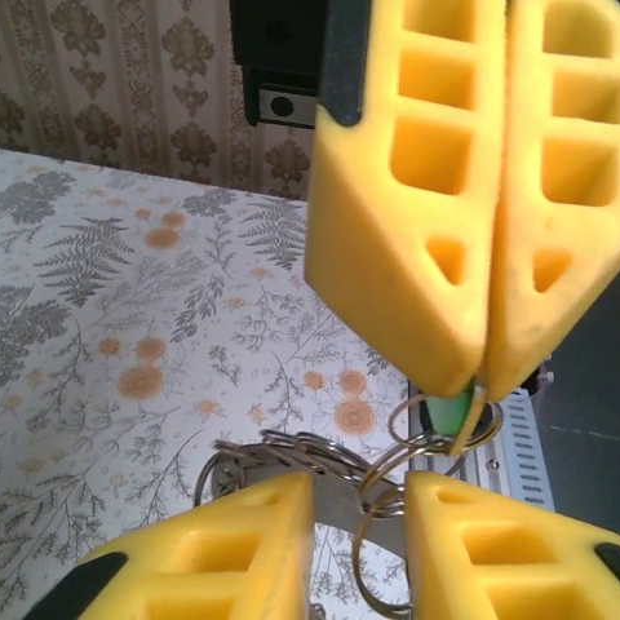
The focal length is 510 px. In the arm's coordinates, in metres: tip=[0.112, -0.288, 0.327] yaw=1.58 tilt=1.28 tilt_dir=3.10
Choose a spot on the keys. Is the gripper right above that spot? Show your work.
Keys: at (452, 411)
Going straight down, the gripper lands at: (360, 494)
Error right in the image ≈ 0.010 m
Error up in the image ≈ 0.000 m
Image right, in the arm's axes = (cos(yaw), sin(yaw)) = (cos(1.58), sin(1.58)) = (-0.009, 1.000)
Image up, in the arm's axes = (-sin(yaw), cos(yaw)) = (-1.000, -0.009)
Move = error right · image right + error up · image up = 0.010 · (-0.009, 1.000) + 0.000 · (-1.000, -0.009) = (0.000, 0.010) m
Target = tip + move = (0.112, -0.288) + (0.000, 0.010) = (0.112, -0.278) m
Length of the move = √(0.000² + 0.010²) = 0.010 m
Lined up (within 0.02 m)? 0.010 < 0.02, so yes
